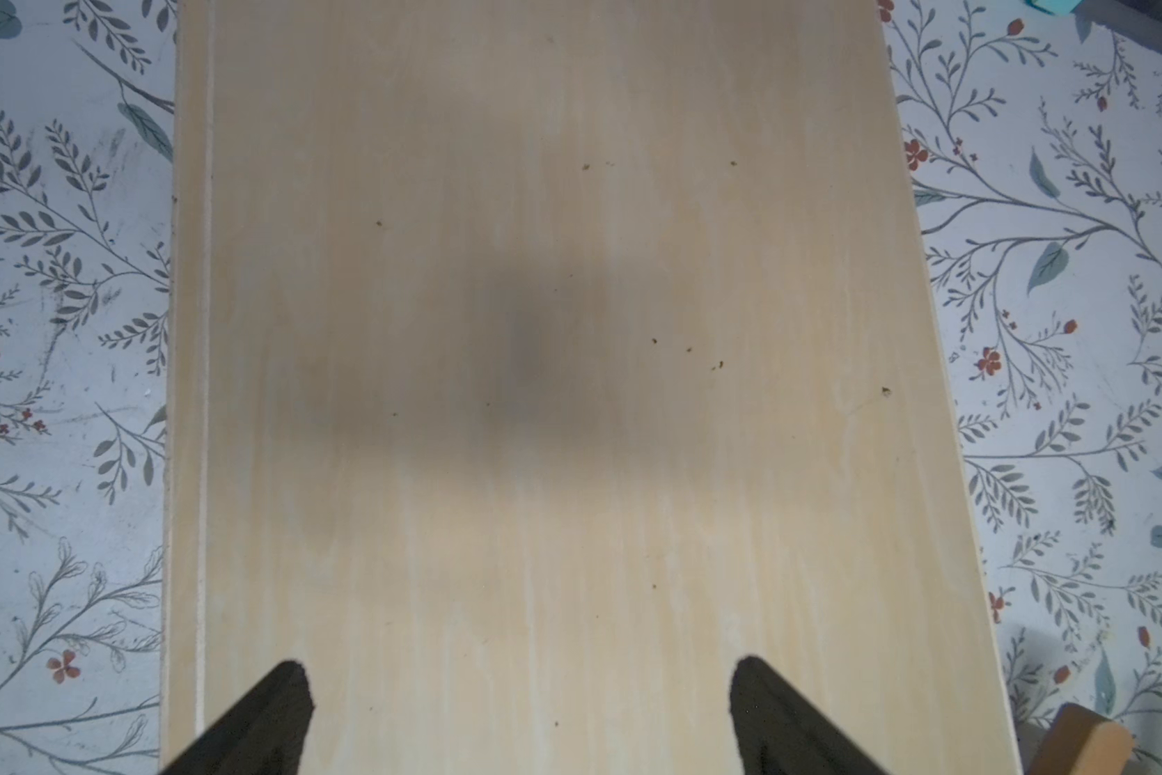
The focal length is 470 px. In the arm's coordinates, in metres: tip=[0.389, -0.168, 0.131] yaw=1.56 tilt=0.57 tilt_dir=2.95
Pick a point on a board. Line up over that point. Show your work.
Board: pixel (565, 445)
Where the gripper would land: (493, 592)
Gap right in the image ~ 0.026 m
Gap up in the image ~ 0.048 m
Image right, in the arm's axes = (cos(yaw), sin(yaw)) = (cos(1.56), sin(1.56)) = (0.011, 1.000)
Image up, in the arm's axes = (-sin(yaw), cos(yaw)) = (-1.000, 0.011)
Move = gap right * image right + gap up * image up = 0.026 * (0.011, 1.000) + 0.048 * (-1.000, 0.011) = (-0.048, 0.027) m
Goal = tip + move = (0.389, -0.168) + (-0.048, 0.027) = (0.341, -0.141) m
Length of the move = sqrt((-0.048)**2 + 0.027**2) = 0.055 m
Lined up before the move (within 0.02 m)? 0.055 >= 0.02, so no
